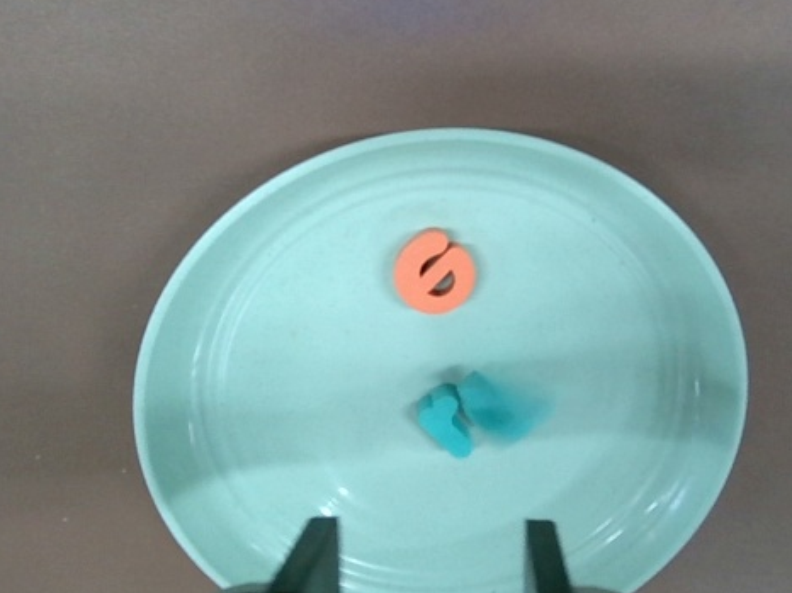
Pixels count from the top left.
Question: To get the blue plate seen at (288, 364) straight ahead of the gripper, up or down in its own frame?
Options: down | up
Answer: up

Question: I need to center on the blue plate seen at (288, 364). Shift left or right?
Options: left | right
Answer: left

